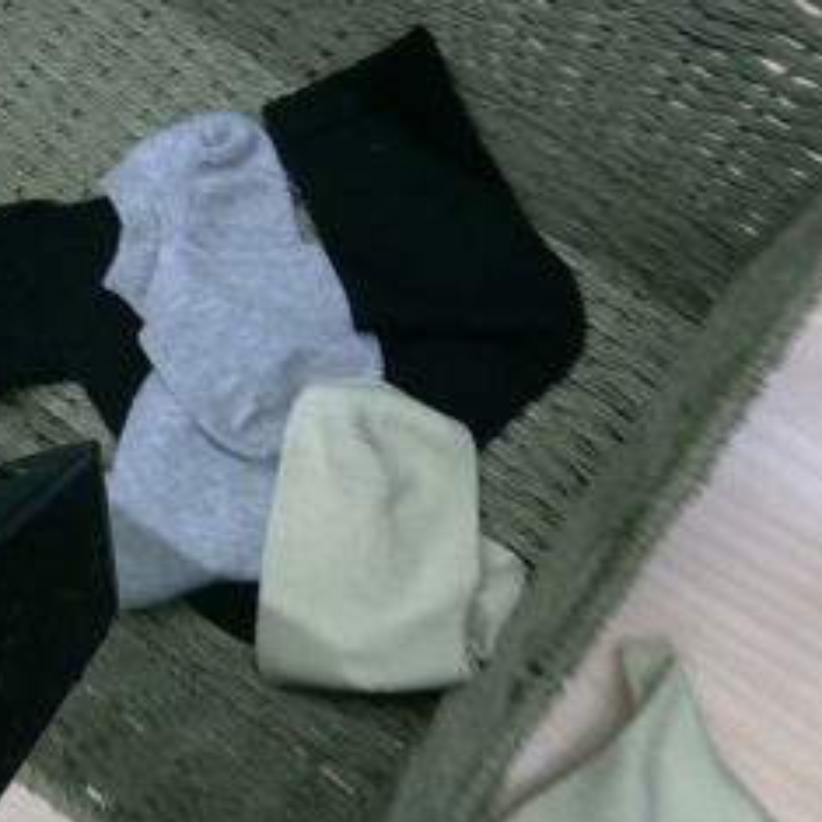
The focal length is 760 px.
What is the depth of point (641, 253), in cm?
29.1
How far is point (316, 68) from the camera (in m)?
0.310
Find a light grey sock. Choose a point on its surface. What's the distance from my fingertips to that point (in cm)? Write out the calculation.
Where the fingertips would meet: pixel (471, 463), depth: about 11.2 cm
Light grey sock: pixel (236, 292), depth: about 27.8 cm
Ahead = object depth - fingertip depth = 27.8 - 11.2 = 16.6 cm
Right of the fingertips: about -7.3 cm
Down from the fingertips: about -5.3 cm
Straight-line distance = sqrt(ahead^2 + right^2 + down^2) = sqrt(16.6^2 + (-7.3)^2 + (-5.3)^2) = 18.9 cm
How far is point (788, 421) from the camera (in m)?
0.286
